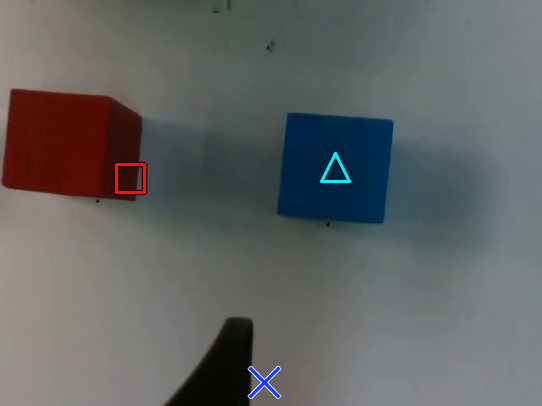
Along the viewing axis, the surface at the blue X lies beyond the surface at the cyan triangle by 5.2 centimeters.
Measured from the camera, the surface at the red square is 28.7 centimeters away.
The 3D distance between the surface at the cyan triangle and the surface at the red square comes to 11.7 centimeters.
